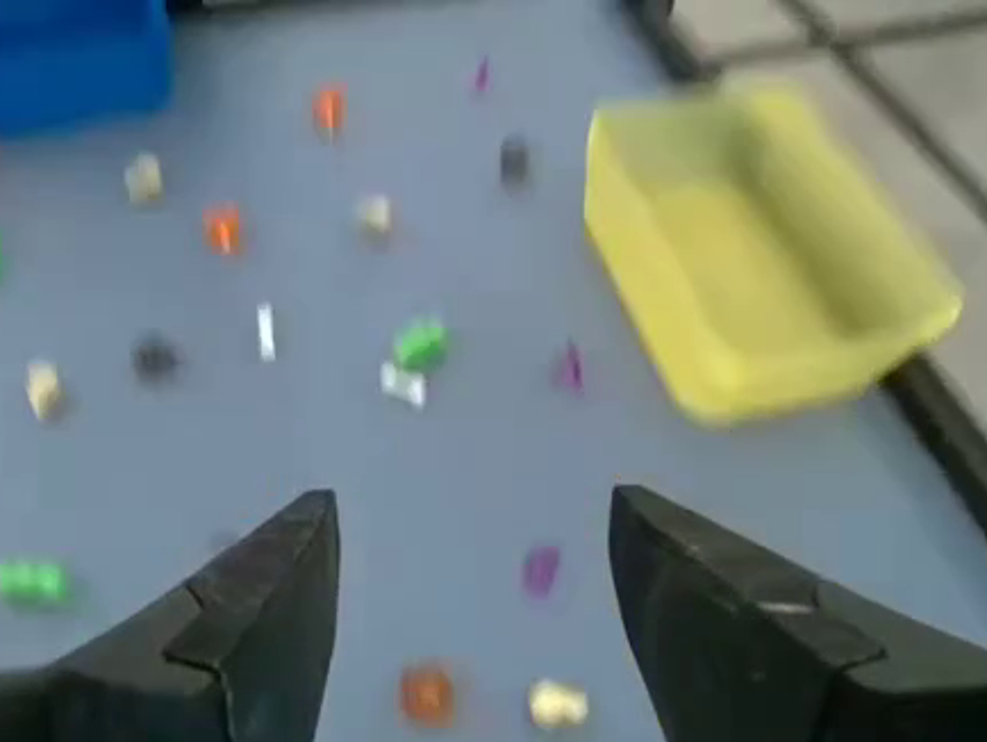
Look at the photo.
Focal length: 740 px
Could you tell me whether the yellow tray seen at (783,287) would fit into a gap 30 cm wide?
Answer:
Yes
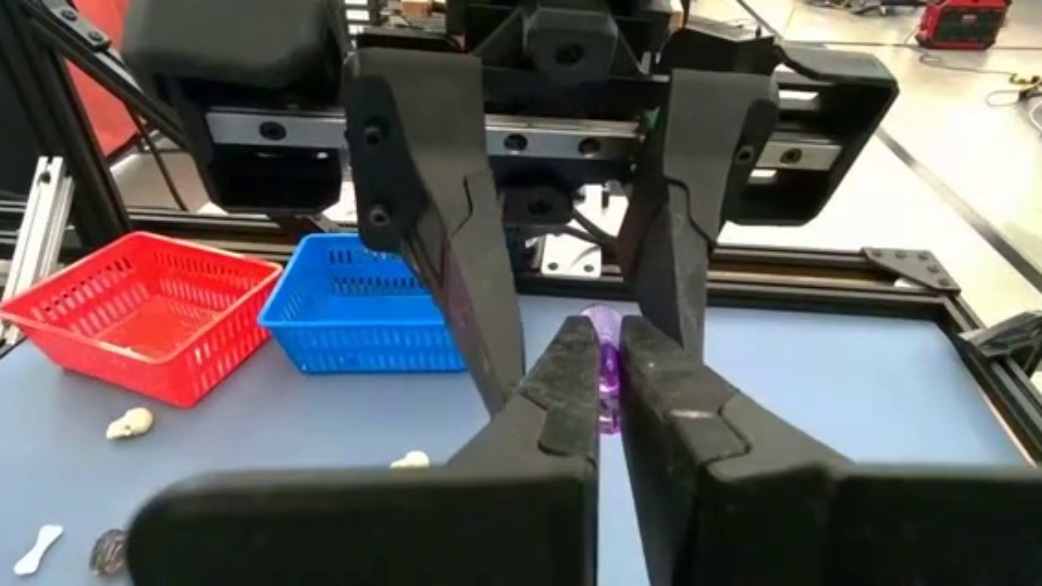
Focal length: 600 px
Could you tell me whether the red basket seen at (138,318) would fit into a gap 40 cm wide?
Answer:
Yes
